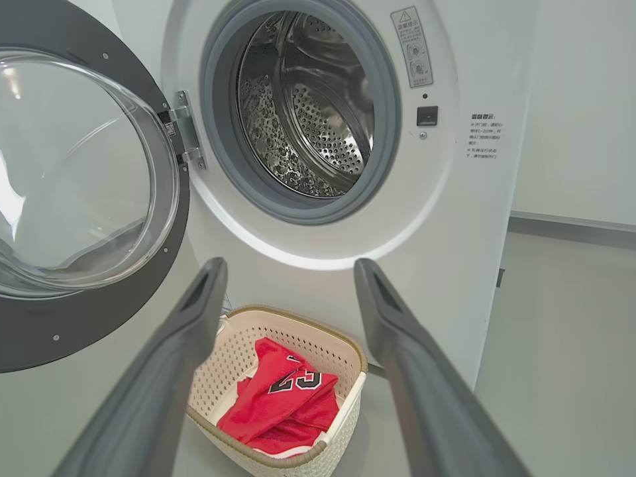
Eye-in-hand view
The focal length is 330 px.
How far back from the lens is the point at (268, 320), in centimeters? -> 61.8 centimeters.
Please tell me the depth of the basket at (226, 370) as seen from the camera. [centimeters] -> 60.6 centimeters.
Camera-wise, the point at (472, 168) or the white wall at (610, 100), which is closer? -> The point at (472, 168).
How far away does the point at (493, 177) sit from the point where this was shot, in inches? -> 15.2 inches.
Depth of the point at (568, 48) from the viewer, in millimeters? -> 801 millimeters.
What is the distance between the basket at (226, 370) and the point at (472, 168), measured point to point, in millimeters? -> 532 millimeters.
